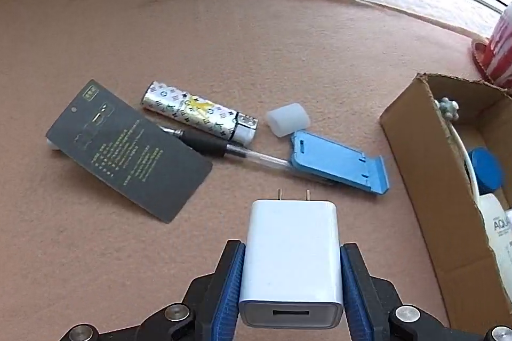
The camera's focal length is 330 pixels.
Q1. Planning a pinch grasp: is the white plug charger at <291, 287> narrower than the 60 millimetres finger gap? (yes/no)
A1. Yes

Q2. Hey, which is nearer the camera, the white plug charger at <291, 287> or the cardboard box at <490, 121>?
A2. white plug charger

